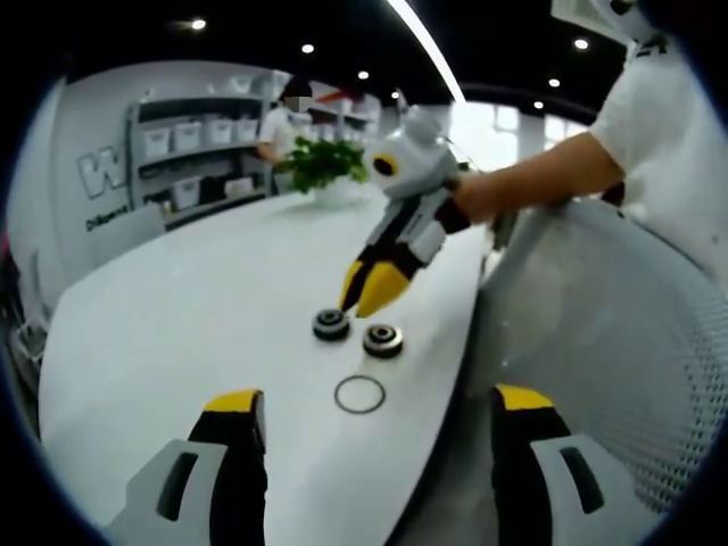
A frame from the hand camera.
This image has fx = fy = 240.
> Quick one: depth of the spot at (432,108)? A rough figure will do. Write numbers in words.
Four hundred thirteen centimetres.
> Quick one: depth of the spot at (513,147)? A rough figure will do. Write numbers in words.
Three hundred sixty-nine centimetres.
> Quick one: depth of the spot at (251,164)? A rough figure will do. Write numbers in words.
Two hundred fifty-three centimetres.
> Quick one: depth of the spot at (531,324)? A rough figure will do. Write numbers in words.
Twenty-two centimetres.
